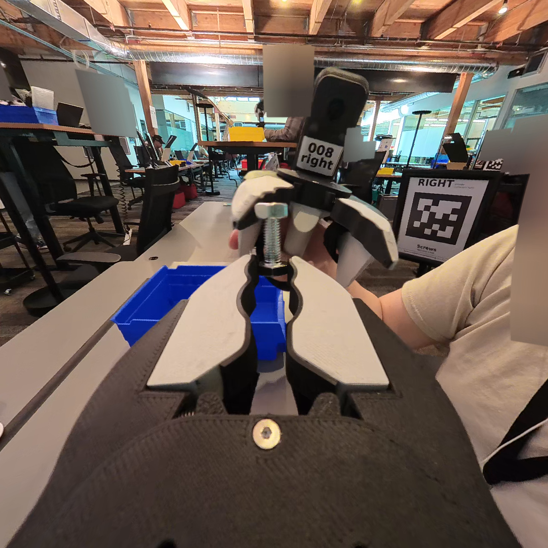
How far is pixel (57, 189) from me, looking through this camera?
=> 224.4 cm
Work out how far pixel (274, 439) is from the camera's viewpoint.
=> 5.1 cm
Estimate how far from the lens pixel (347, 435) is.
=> 5.0 cm
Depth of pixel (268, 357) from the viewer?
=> 43.2 cm
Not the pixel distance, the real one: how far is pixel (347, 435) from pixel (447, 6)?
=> 728.1 cm
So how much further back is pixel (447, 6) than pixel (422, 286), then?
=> 391.3 cm
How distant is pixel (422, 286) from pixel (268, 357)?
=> 28.8 cm
